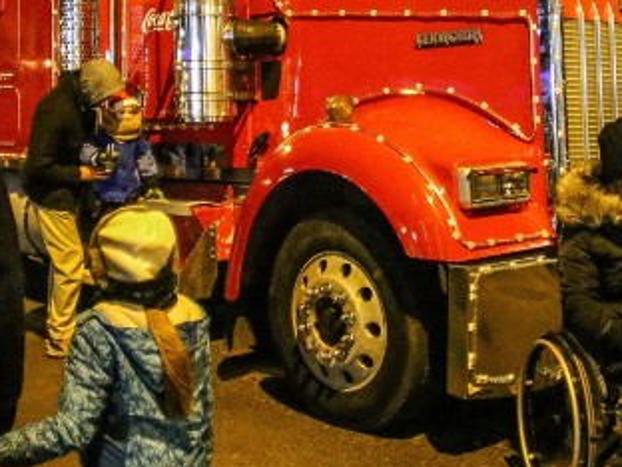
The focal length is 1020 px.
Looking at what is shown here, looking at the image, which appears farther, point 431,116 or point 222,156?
point 222,156

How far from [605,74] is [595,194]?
1.37m

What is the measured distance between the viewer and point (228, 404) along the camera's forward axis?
5620 millimetres

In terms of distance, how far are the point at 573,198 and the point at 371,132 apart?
4.05ft

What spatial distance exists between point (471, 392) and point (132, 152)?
2.59 meters

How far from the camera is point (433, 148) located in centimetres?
480

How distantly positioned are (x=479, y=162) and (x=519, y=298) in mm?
632

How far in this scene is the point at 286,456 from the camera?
4899 millimetres

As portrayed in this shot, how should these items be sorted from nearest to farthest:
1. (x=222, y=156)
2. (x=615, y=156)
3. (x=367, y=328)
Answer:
1. (x=615, y=156)
2. (x=367, y=328)
3. (x=222, y=156)

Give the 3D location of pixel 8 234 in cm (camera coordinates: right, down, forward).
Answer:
(-68, 0, 229)

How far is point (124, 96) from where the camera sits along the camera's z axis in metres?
5.87

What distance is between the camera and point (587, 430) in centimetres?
401

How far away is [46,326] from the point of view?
21.6 feet

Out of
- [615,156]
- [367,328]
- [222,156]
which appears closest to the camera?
[615,156]

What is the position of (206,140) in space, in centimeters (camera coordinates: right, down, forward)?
(-64, -57, 620)

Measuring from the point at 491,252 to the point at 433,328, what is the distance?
0.56 meters

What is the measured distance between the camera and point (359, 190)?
5080 millimetres

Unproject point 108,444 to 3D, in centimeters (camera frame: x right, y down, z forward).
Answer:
(-51, 52, 260)

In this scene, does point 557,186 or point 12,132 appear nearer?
point 557,186

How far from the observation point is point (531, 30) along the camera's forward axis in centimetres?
490

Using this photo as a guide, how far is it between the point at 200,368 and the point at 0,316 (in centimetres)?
60

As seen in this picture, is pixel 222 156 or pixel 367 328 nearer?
pixel 367 328

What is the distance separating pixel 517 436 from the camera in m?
4.73
